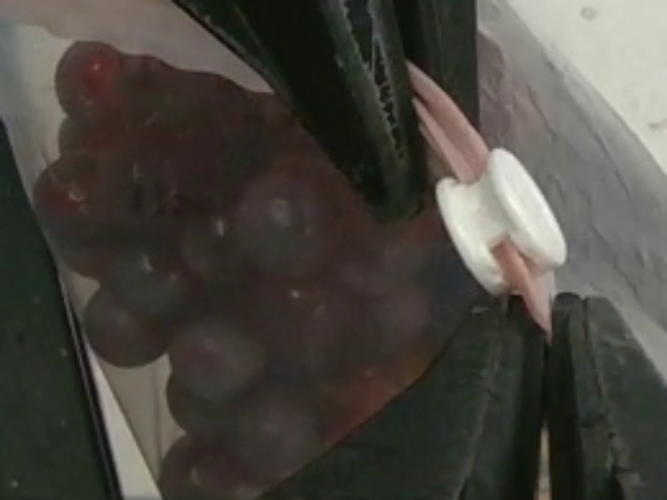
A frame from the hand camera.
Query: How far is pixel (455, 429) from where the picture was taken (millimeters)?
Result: approx. 93 millimeters
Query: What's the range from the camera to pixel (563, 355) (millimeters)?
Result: approx. 114 millimeters
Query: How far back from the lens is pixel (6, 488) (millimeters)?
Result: approx. 427 millimeters
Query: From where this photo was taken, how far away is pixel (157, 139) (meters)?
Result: approx. 0.207 meters
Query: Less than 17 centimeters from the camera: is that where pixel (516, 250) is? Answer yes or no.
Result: yes
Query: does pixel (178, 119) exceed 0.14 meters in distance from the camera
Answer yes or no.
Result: yes
